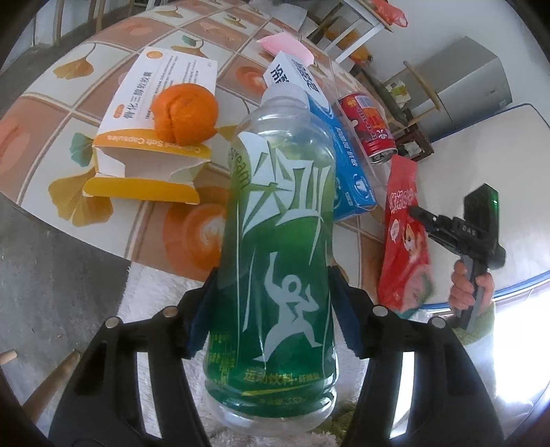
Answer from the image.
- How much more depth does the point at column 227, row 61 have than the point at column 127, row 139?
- 0.118 m.
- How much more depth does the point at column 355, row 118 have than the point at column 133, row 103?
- 0.134 m.
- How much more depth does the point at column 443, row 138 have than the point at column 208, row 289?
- 1.350 m.
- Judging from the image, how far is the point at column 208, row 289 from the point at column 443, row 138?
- 2.272 m.
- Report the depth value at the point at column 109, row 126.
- 0.082 m.
